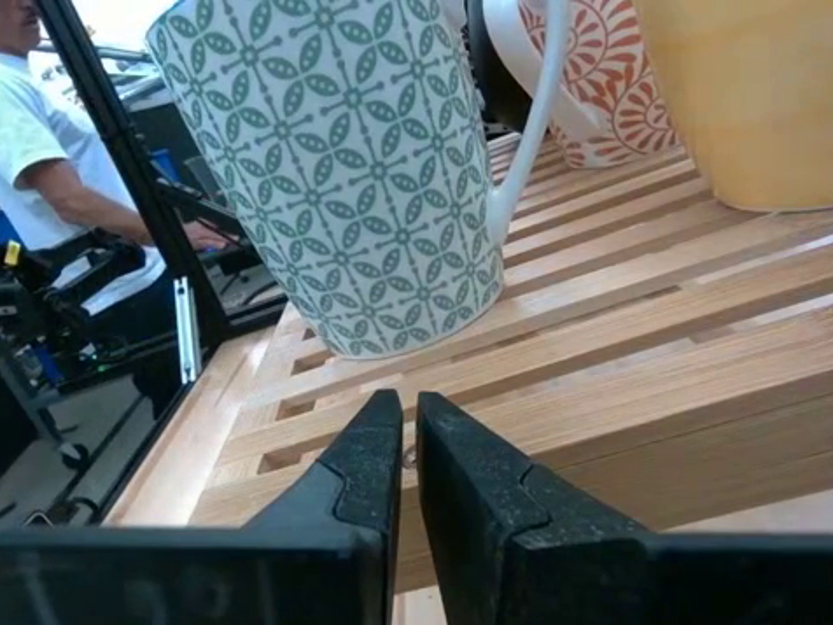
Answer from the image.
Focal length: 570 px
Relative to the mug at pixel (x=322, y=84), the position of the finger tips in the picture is lower.
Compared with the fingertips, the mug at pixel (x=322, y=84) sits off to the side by 0.019 m to the left.
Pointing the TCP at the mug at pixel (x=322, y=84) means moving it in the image up.
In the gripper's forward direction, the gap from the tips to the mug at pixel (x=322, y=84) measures 0.051 m.
